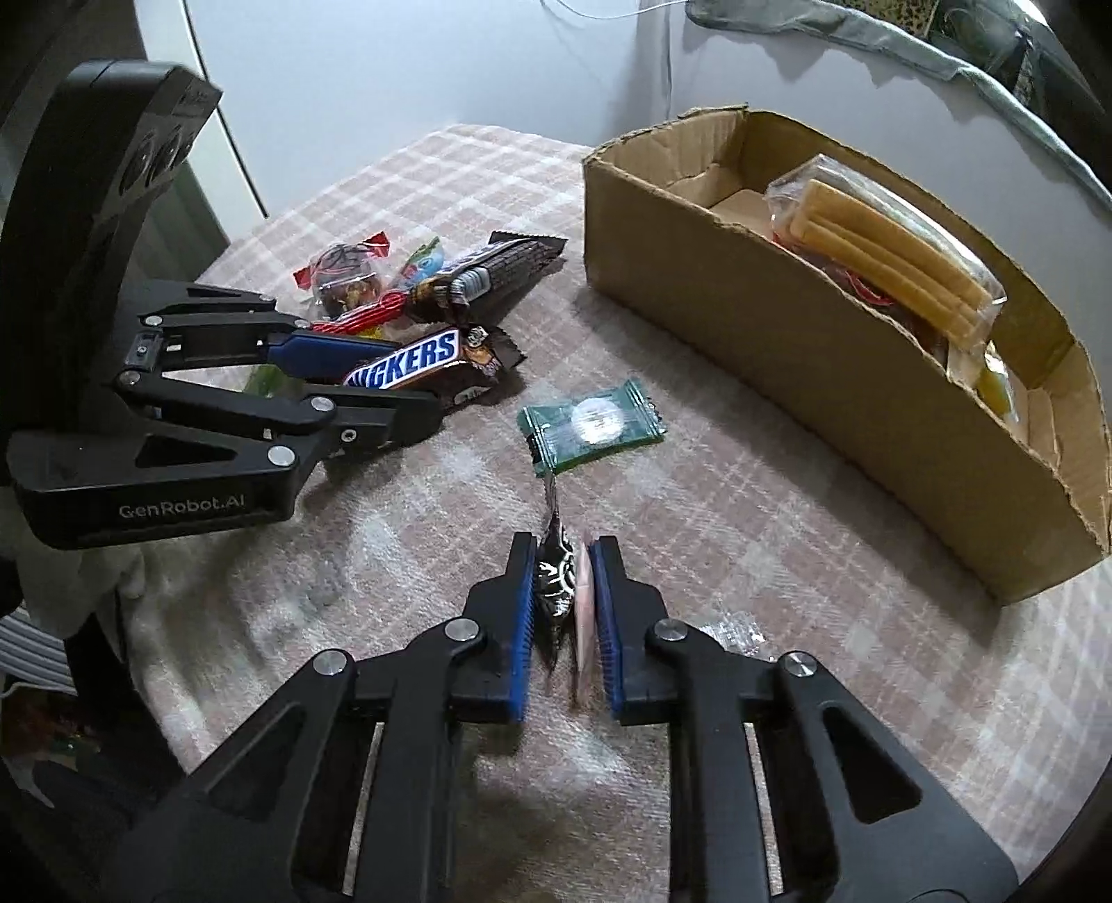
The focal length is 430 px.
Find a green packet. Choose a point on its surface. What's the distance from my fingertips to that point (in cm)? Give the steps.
Where the fingertips would meet: at (562, 558), depth: about 12.9 cm
Green packet: at (565, 434), depth: about 14.3 cm
Forward = object depth - fingertip depth = 14.3 - 12.9 = 1.4 cm
Right of the fingertips: about 0.1 cm
Down from the fingertips: about -3.8 cm
Straight-line distance = sqrt(forward^2 + right^2 + down^2) = sqrt(1.4^2 + 0.1^2 + (-3.8)^2) = 4.1 cm
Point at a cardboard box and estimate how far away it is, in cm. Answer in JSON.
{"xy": [901, 431], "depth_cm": 10.2}
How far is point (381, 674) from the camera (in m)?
0.063
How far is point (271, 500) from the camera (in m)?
0.084
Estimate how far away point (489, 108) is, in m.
0.372
